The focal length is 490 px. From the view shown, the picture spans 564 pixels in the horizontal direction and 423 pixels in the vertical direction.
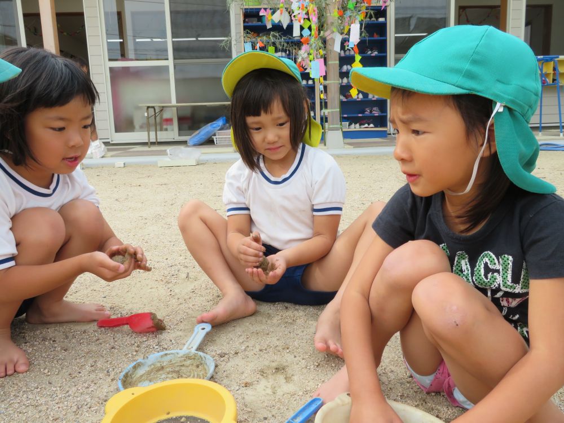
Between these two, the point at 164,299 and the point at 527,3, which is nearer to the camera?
the point at 164,299

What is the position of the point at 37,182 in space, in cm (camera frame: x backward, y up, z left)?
(-132, 8, 65)

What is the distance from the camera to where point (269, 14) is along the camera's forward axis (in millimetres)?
4746

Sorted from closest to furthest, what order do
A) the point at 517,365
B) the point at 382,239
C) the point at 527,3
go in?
the point at 517,365 → the point at 382,239 → the point at 527,3

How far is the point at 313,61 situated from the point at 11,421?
162 inches

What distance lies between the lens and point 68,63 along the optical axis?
4.23 ft

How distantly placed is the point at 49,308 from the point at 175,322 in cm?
36

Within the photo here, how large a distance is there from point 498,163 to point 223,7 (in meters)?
6.81

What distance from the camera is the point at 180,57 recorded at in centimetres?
697

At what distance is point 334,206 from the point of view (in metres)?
1.43

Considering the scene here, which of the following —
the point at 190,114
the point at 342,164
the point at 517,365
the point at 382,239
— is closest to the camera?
the point at 517,365

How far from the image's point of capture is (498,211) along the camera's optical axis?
830 mm

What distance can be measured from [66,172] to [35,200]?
108 mm

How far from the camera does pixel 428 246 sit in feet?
2.89

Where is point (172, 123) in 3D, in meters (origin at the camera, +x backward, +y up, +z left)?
(-7.18, 1.28, 1.60)

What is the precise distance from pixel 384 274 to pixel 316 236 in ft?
1.88

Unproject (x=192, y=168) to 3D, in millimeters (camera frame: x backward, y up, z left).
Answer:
(-4480, 387, 812)

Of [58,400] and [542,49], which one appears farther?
[542,49]

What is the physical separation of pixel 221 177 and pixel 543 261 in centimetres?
328

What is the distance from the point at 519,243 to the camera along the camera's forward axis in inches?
31.4

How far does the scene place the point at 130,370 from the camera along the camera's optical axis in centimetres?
110

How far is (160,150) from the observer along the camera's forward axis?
612 centimetres

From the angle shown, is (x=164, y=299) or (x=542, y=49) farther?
(x=542, y=49)
